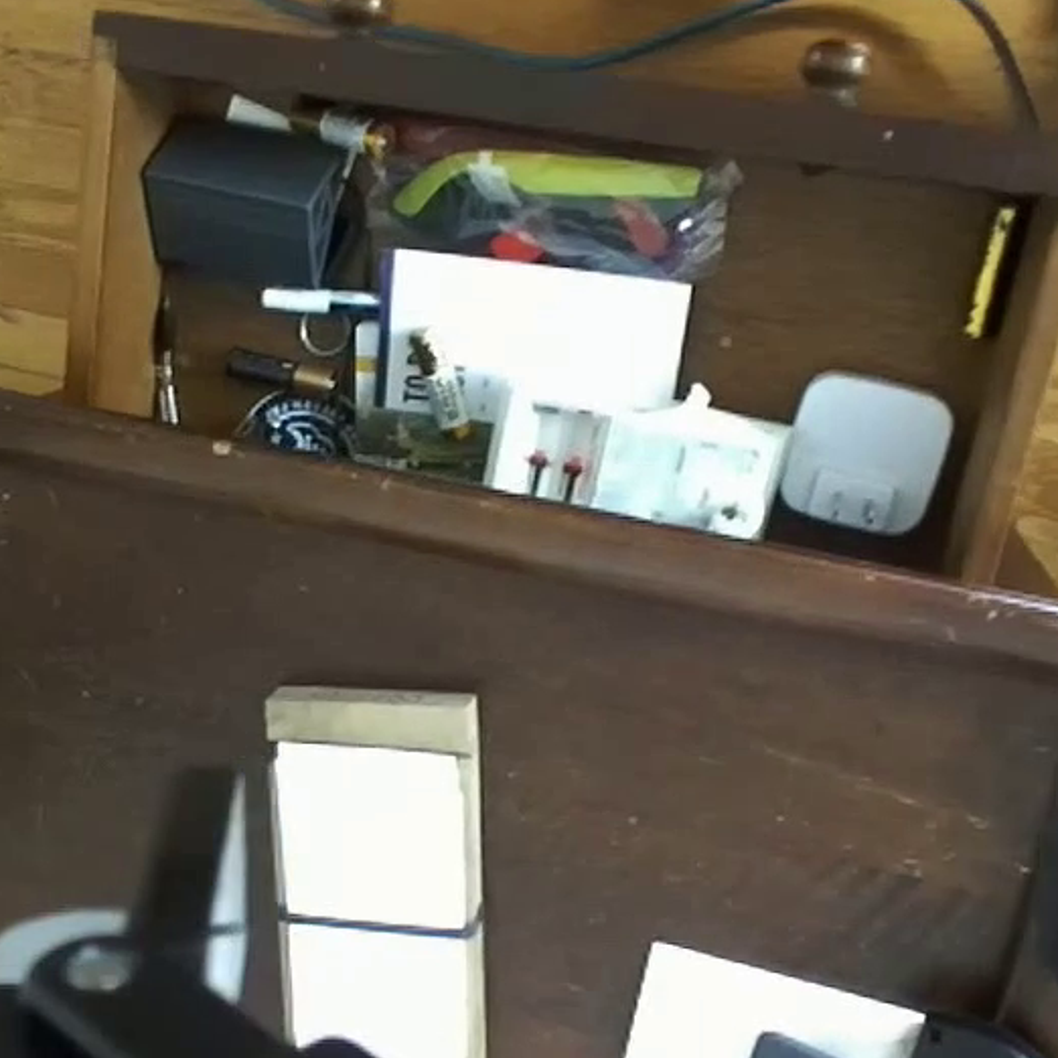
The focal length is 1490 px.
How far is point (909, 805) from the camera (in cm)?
54.0
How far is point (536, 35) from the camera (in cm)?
111.0
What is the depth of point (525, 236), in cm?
60.7
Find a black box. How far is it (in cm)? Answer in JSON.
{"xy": [248, 199], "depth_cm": 61.0}
